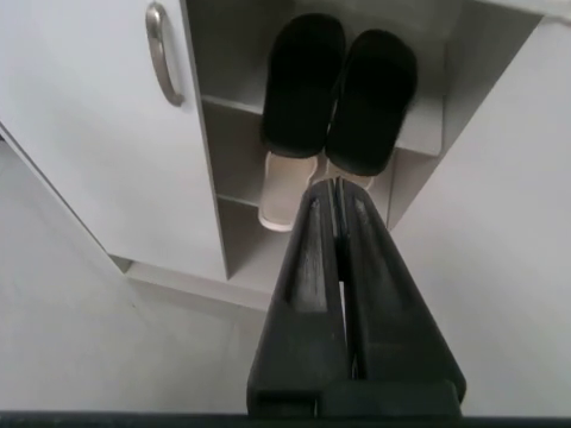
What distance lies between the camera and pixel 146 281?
0.75 metres

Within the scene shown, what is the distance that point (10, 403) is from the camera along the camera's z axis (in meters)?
0.65

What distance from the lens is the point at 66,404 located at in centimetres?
65.7

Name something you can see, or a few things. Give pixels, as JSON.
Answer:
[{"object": "open door", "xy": [547, 214]}]

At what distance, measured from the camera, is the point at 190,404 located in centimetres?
65.6

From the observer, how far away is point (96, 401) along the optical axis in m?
0.66
